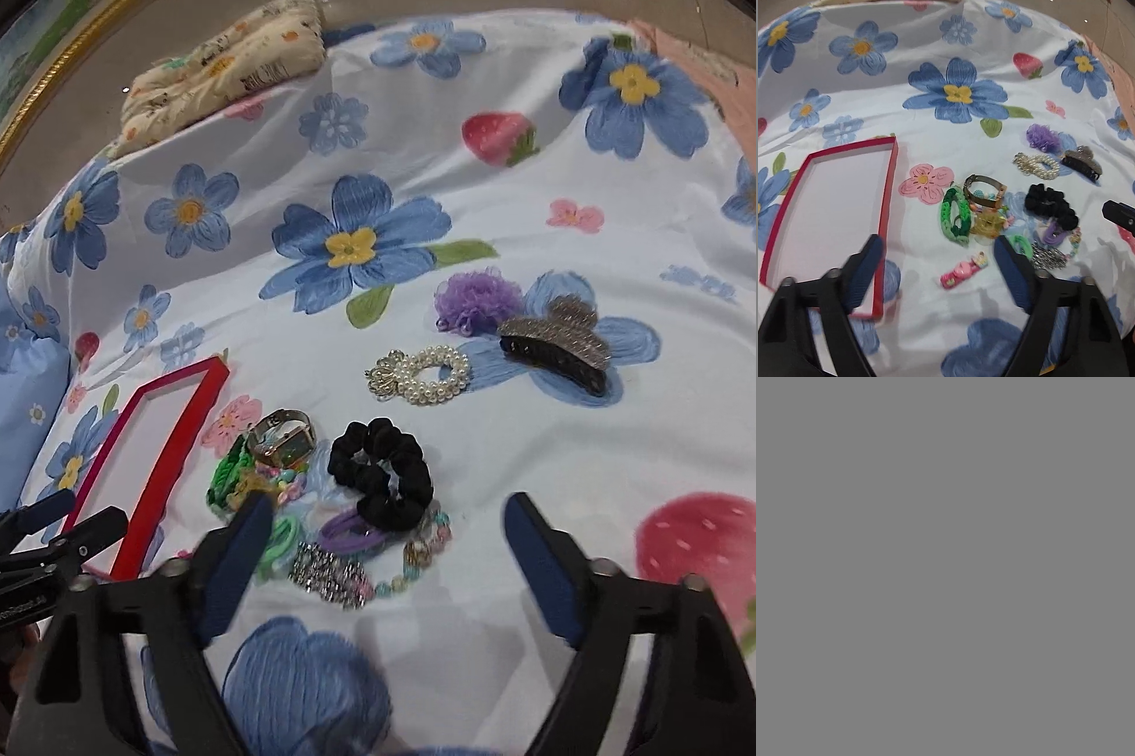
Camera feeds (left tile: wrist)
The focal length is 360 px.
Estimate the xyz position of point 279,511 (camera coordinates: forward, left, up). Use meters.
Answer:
(0.241, 0.073, -0.096)

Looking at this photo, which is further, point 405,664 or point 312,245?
point 312,245

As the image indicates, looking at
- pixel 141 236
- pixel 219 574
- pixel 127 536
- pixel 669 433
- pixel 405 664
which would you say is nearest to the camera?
pixel 219 574

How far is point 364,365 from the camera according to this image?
1.045 ft

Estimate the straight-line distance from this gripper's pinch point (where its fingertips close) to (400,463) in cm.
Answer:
8.4

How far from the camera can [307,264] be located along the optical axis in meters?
0.504

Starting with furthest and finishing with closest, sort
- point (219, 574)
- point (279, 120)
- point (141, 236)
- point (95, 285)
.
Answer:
point (95, 285)
point (141, 236)
point (279, 120)
point (219, 574)

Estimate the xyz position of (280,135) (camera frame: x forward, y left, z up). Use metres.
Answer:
(0.454, 0.155, 0.381)

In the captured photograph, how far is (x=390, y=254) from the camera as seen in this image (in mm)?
442

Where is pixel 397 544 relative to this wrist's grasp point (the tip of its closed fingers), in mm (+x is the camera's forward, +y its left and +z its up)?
(65, -7, -52)

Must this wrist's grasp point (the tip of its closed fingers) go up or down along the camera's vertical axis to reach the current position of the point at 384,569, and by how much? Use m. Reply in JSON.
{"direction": "down", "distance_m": 0.065}

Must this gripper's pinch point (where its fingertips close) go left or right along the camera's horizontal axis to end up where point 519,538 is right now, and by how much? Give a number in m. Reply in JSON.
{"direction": "right", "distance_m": 0.039}

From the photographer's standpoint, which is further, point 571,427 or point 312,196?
point 312,196

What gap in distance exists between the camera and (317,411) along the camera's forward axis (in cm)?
30.0

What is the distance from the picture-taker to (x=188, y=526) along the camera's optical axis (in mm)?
263

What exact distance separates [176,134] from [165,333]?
0.354 meters

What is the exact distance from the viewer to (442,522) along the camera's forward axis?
190mm

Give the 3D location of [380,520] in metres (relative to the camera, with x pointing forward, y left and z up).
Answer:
(0.188, -0.001, -0.080)

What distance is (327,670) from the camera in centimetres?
13.7

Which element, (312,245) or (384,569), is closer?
(384,569)

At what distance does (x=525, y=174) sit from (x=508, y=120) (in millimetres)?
92

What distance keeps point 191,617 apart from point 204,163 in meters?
0.622

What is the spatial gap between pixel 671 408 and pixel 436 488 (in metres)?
0.168

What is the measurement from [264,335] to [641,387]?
39.7 cm

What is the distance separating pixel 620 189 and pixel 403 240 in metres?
0.317

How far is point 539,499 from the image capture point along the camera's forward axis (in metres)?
0.177

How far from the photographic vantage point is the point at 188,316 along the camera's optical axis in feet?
1.778
